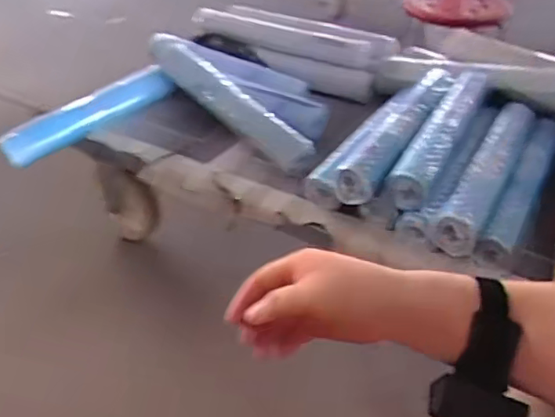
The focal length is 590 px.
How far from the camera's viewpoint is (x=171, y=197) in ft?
3.41

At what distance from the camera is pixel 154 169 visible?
1.07 m

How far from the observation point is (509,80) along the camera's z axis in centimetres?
102.0

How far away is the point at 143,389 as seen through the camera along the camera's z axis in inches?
33.41

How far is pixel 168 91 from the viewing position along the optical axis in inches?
48.38

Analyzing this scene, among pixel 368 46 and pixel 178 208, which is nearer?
pixel 178 208

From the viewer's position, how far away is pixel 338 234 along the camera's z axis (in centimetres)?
92.5

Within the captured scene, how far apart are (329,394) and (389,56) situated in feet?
2.17

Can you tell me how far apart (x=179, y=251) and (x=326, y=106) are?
548 millimetres

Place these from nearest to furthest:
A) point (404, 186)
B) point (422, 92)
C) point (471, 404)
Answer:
1. point (471, 404)
2. point (404, 186)
3. point (422, 92)

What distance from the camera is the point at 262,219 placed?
3.302 feet

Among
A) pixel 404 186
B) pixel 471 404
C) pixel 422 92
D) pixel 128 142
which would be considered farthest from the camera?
pixel 128 142

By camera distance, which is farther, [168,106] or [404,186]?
[168,106]

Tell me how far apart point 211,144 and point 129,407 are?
53.4 centimetres

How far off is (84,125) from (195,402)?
0.59 meters

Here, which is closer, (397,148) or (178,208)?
(397,148)

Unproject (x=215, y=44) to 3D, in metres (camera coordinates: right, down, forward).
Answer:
(-0.137, -0.361, 1.301)

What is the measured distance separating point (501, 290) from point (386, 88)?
0.76 m

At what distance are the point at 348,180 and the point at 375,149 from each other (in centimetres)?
6.6

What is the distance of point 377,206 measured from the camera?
88.8 cm

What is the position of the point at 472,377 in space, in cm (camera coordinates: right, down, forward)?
(14.9, 12.9, 45.3)

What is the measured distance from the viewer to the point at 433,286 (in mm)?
457

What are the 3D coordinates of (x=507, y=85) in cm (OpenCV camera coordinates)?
(39.9, -21.3, 102.5)
